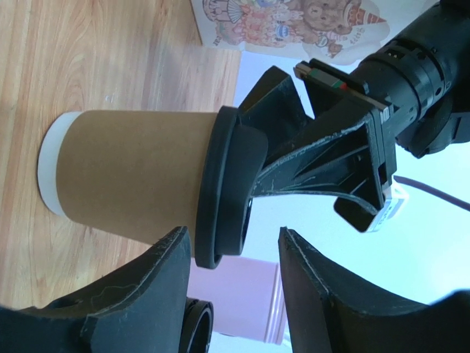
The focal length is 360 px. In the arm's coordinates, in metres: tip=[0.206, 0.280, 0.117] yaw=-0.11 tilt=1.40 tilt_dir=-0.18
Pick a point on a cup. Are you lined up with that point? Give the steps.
Cup: pixel (129, 178)
Where the gripper would land if lowered straight down: (2, 204)
Gap right in the picture ~ 0.026 m
Gap up in the picture ~ -0.003 m
Picture right, in the arm's axes = (cos(yaw), sin(yaw)) = (cos(-0.11), sin(-0.11)) = (0.994, -0.110)
Picture up, in the arm's axes = (-sin(yaw), cos(yaw)) = (0.110, 0.994)
Move = gap right * picture right + gap up * picture up = 0.026 * (0.994, -0.110) + (-0.003) * (0.110, 0.994) = (0.026, -0.006) m
Goal = tip + move = (0.206, 0.280) + (0.026, -0.006) = (0.232, 0.274) m
Distance to move = sqrt(0.026**2 + (-0.006)**2) = 0.027 m
Lined up (within 0.02 m)? 0.027 >= 0.02, so no
